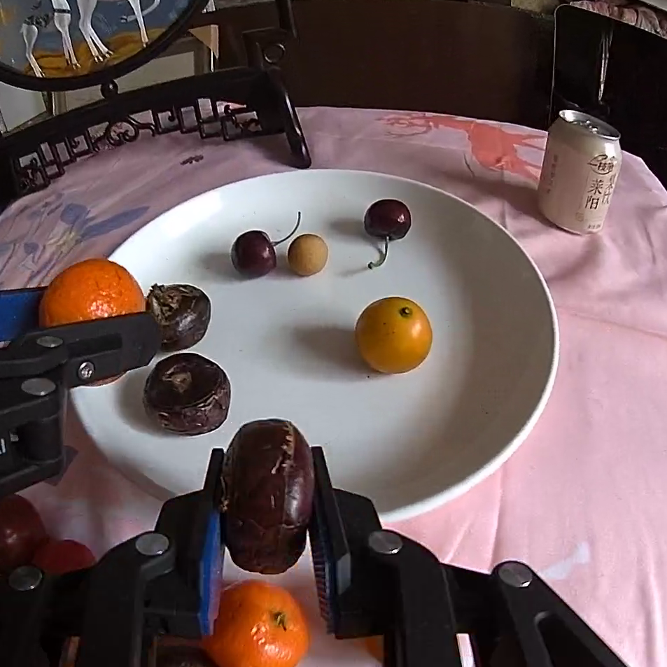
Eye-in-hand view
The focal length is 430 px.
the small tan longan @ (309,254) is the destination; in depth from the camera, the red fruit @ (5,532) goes farther
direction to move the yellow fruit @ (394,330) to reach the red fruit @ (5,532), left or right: left
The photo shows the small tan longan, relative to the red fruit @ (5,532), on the right.
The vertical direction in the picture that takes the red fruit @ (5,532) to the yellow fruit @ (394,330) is up.
